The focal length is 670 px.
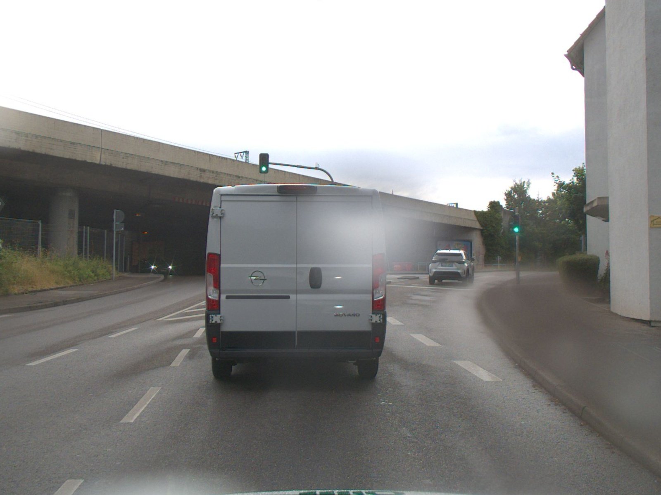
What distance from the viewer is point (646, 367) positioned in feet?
26.7

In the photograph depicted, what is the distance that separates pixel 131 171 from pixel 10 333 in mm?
26208

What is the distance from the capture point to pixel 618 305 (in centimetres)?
1507

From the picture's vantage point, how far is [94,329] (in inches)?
510

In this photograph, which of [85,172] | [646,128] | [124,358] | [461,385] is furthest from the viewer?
[85,172]

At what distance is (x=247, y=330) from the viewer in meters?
7.20

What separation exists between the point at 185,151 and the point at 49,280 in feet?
55.2

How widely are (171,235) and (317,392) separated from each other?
6807cm

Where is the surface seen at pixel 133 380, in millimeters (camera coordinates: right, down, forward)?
(-2311, 1488, 7787)

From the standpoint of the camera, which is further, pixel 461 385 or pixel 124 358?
pixel 124 358

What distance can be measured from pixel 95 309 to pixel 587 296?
14.1 m

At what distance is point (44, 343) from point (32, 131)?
2355 cm

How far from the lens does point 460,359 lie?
967 centimetres

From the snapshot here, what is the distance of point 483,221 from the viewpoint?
73004mm

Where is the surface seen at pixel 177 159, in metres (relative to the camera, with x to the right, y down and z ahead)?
(-8.91, -4.86, 38.48)

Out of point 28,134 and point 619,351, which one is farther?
point 28,134

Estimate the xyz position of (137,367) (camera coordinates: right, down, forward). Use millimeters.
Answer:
(-2552, 1513, 8785)

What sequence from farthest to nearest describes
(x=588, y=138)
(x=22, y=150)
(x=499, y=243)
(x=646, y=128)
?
(x=499, y=243), (x=22, y=150), (x=588, y=138), (x=646, y=128)

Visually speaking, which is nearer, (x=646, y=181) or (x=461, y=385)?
(x=461, y=385)

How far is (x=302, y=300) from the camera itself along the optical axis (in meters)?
7.28

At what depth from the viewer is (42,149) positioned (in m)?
31.8

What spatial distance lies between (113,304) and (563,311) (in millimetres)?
12356

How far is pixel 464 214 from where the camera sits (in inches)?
2739
